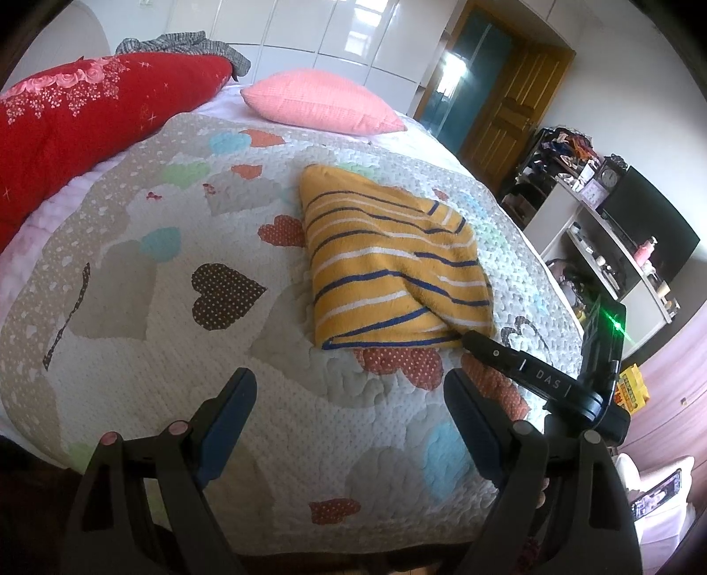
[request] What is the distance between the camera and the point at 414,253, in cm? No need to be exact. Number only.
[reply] 24
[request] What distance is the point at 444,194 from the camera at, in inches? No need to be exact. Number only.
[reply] 21
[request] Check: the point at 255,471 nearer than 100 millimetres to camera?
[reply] No.
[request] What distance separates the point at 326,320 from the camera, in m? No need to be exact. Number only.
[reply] 0.20
